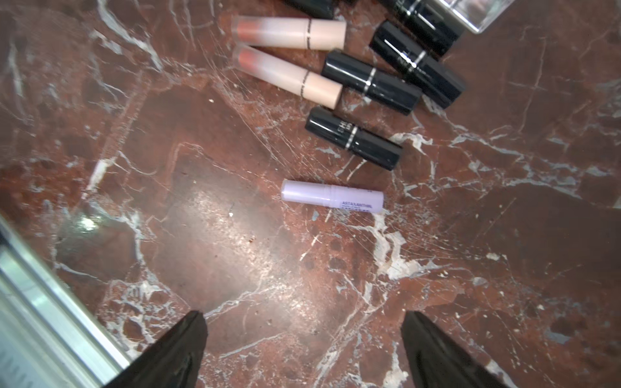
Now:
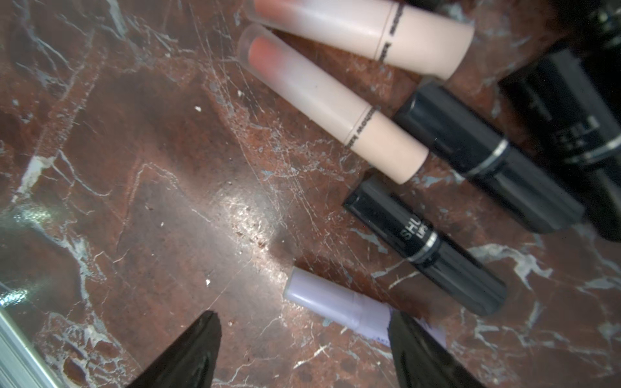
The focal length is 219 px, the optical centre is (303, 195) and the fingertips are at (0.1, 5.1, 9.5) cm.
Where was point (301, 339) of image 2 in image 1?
[301, 236]
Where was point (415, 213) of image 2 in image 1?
[344, 120]
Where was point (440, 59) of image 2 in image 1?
[335, 40]
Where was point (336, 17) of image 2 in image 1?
[281, 31]
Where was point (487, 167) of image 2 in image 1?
[370, 83]
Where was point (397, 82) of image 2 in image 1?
[321, 58]
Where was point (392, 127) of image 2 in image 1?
[320, 77]
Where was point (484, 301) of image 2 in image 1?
[388, 157]
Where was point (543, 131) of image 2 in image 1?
[393, 61]
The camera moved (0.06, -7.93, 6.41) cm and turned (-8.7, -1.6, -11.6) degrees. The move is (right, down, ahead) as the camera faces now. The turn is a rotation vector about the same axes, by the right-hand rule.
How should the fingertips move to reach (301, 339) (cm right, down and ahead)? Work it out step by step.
Match in image 1: (301, 236)
Lens distortion: small
Corrected for the turn = (301, 236) rotated by (8.7, 1.6, 11.6) degrees = (302, 202)
Parallax in y = 202 - 339 = -137 px
Pixels from centre = 202 - 195 = 7 px
Depth = (focal length * move down - pixels from centre * move ahead) / parallax = (219 * (-7.93) - 7 * 6.41) / (-137) = (-1736.67 - 44.87) / (-137) = -1781.54 / (-137) = 13.0 cm
Right of the camera ≈ -0.1 cm
Down from the camera ≈ 8.0 cm
From the fingertips = (right, down, depth) - fingertips = (-0.1, 8.0, 13.0) - (0.1, 5.1, 9.5) = (-0.2, 2.9, 3.5) cm
Between the fingers? no
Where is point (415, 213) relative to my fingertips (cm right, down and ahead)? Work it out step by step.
Match in image 1: (344, 120)
Lens distortion: small
Corrected for the turn = (344, 120) rotated by (8.7, 1.6, 11.6) degrees = (372, 92)
Parallax in y = 92 - 213 = -121 px
Pixels from centre = 92 - 195 = -103 px
Depth = (focal length * move down - pixels from centre * move ahead) / parallax = (219 * (-7.93) - (-103) * 6.41) / (-121) = (-1736.67 - (-660.23)) / (-121) = -1076.44 / (-121) = 8.9 cm
Right of the camera = (x - centre x) * depth / focal length = (415 - 303) * 8.9 / 219 = 4.6 cm
Down from the camera = (y - centre y) * depth / focal length = (213 - 195) * 8.9 / 219 = 0.7 cm
From the fingertips = (right, down, depth) - fingertips = (4.6, 0.7, 8.9) - (0.1, 5.1, 9.5) = (4.5, -4.4, -0.6) cm
Between the fingers? no
